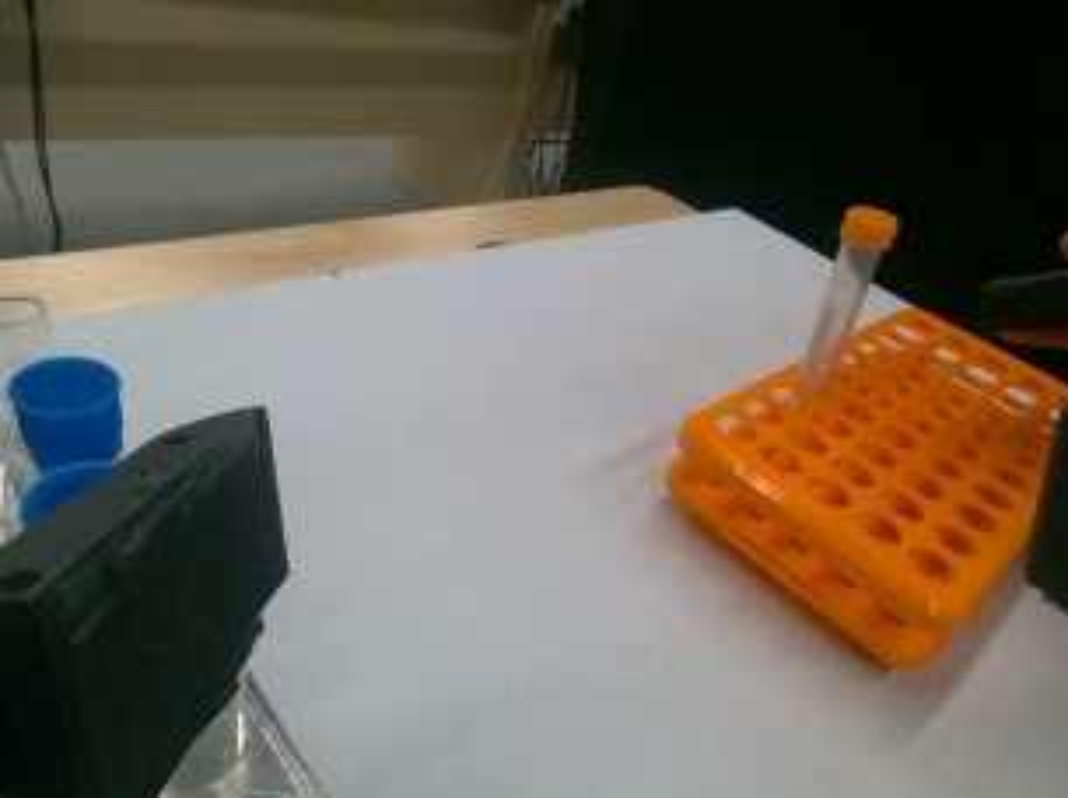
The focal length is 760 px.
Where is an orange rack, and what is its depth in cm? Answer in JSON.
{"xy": [866, 481], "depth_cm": 30.9}
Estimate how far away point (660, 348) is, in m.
0.452
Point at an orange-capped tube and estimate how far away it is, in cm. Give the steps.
Position in the image: (870, 225)
Edges: (814, 393), (876, 207)
Apparent span = √((876 − 814)² + (393 − 207)²) = 196 px
Actual span ≈ 8.5 cm
Depth = focal length × actual span / apparent span = 760 × 8.5 / 196 = 33.0 cm
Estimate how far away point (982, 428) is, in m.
0.358
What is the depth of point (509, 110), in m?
1.863
